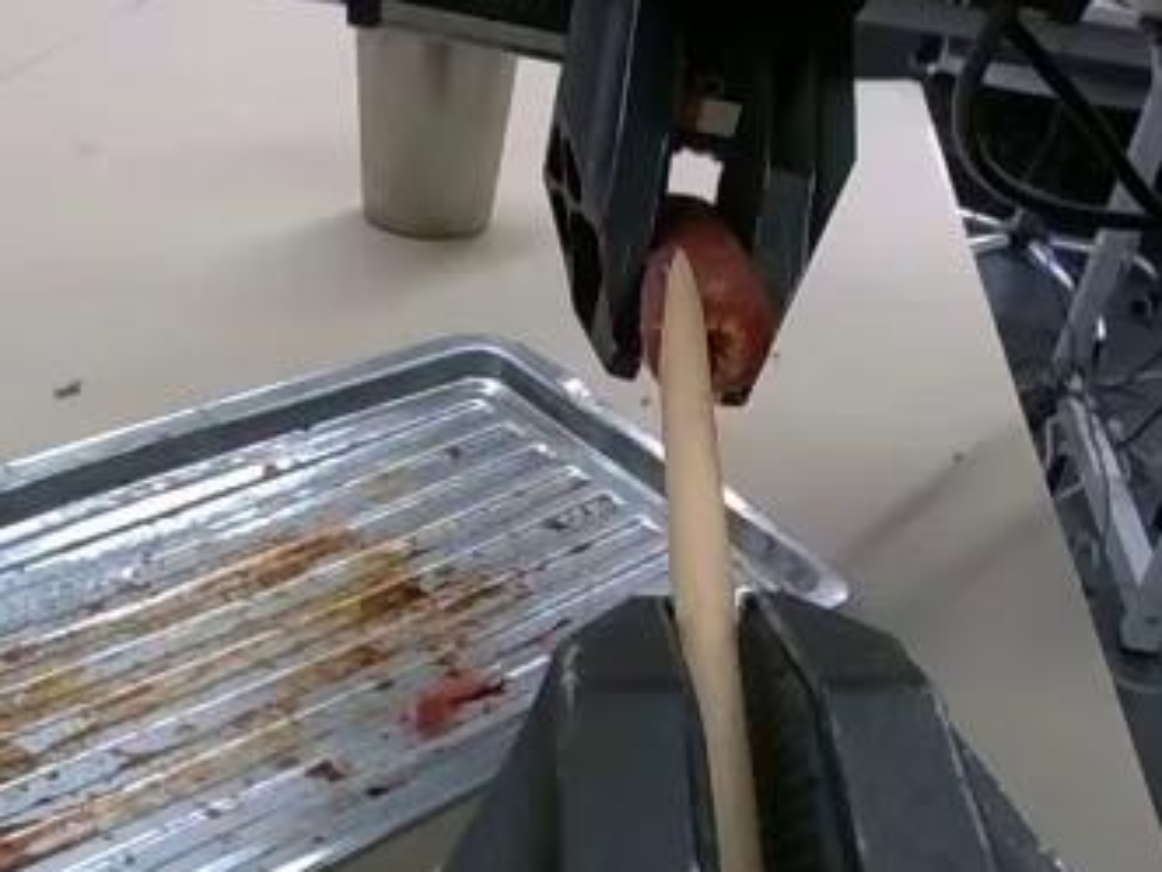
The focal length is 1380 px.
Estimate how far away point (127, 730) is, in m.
0.263
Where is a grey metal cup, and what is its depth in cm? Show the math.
Location: (428, 96)
Edges: (362, 133), (502, 133)
Span in pixels = 502 − 362 = 140 px
Physical span ≈ 4.8 cm
Distance = focal length × physical span ÷ span in pixels = 1380 × 4.8 ÷ 140 = 47.3 cm
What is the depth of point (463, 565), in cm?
32.3
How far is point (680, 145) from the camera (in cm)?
22.0
